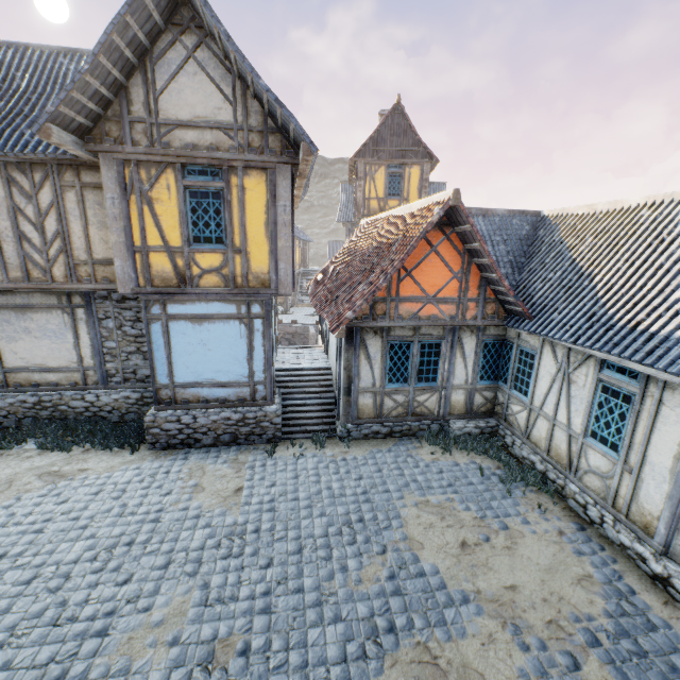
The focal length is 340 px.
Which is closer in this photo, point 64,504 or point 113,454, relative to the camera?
point 64,504

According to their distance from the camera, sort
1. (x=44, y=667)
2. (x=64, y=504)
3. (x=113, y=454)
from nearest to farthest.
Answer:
(x=44, y=667) < (x=64, y=504) < (x=113, y=454)

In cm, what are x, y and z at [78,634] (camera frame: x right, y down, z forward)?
(-355, 400, 461)

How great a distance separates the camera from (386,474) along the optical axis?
8078 mm

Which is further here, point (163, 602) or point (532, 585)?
point (532, 585)

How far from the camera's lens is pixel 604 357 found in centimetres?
619

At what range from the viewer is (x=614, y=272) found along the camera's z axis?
7145 millimetres

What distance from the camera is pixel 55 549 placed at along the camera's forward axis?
588 cm

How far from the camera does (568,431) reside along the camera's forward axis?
741 cm

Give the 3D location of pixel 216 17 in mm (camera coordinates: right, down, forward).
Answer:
(-2211, -5761, 6074)

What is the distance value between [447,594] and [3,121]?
519 inches

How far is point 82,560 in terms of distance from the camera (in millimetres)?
5695

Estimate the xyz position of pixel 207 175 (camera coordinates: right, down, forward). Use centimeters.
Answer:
(-298, -370, 766)

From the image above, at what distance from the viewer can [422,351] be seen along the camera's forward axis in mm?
9289

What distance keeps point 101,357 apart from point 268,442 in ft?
17.7

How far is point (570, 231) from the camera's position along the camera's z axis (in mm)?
9273

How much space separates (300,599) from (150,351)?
249 inches

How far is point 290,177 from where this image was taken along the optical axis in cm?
793

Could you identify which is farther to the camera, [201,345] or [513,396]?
[513,396]

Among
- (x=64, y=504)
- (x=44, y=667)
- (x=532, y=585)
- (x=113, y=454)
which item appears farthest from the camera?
(x=113, y=454)

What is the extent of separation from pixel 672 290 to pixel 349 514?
7.17 m

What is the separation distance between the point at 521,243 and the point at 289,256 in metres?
7.01

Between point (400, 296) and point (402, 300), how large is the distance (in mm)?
93
